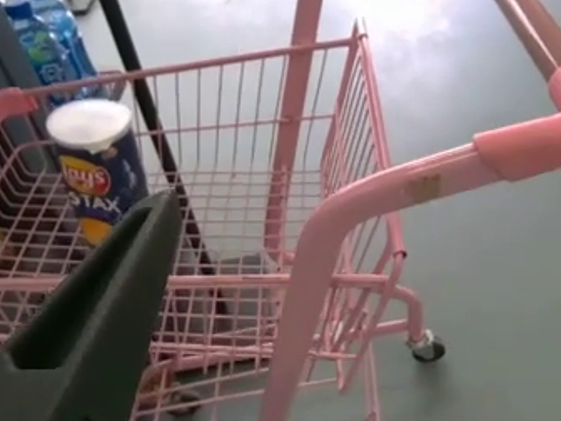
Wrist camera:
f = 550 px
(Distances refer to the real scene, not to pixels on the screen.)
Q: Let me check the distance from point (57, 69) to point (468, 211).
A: 3.3 feet.
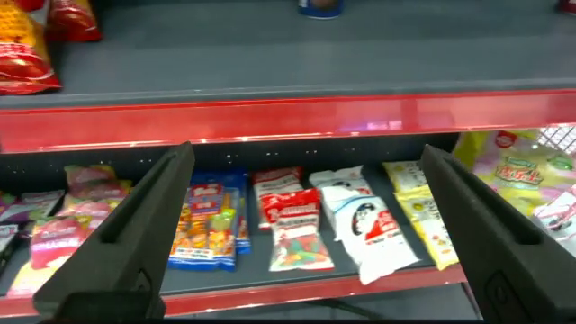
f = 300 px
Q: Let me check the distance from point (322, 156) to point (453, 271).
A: 1.2 feet.
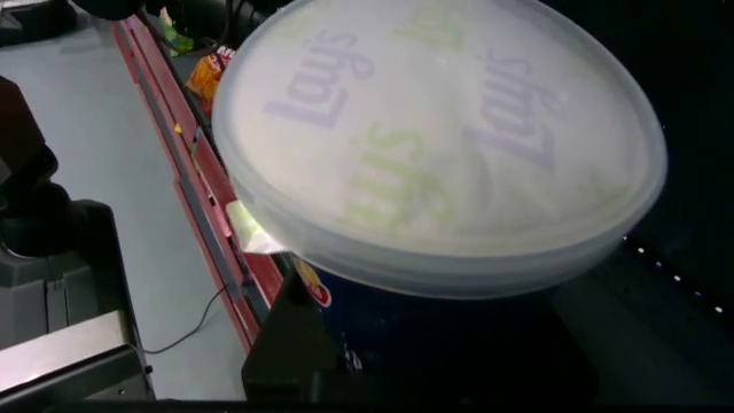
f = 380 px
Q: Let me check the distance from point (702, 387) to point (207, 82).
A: 2.1 feet.
